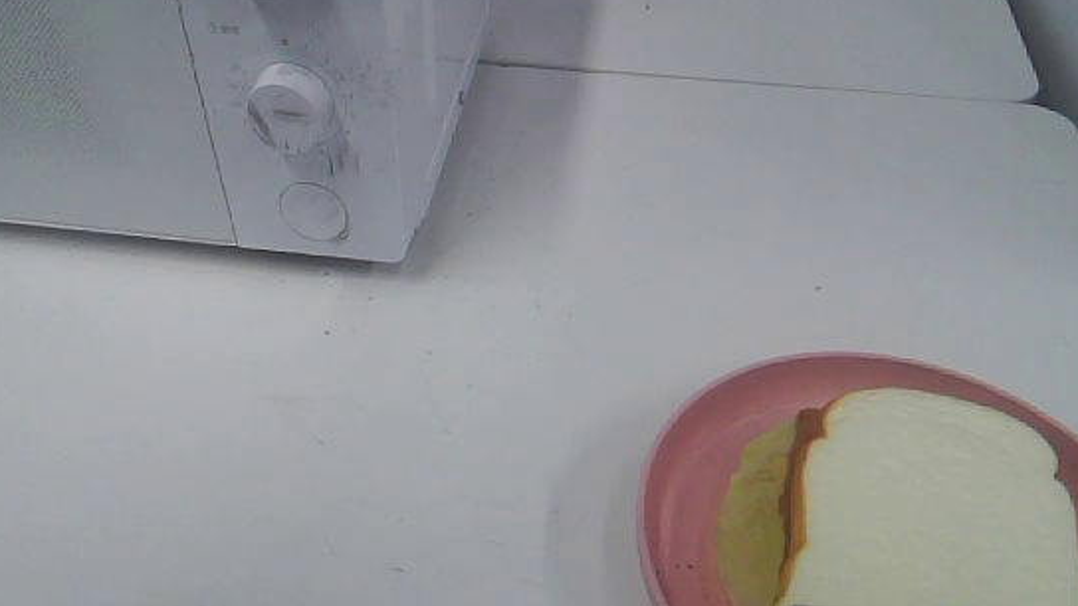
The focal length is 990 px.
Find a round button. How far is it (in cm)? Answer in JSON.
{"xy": [312, 210], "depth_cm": 51.2}
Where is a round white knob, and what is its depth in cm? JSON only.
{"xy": [290, 98], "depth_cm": 44.7}
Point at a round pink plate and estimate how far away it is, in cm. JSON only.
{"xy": [696, 454], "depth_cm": 44.0}
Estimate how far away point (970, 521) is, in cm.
36.9
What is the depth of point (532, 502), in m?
0.441
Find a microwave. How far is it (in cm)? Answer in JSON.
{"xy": [250, 117], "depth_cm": 45.7}
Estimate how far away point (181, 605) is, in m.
0.406
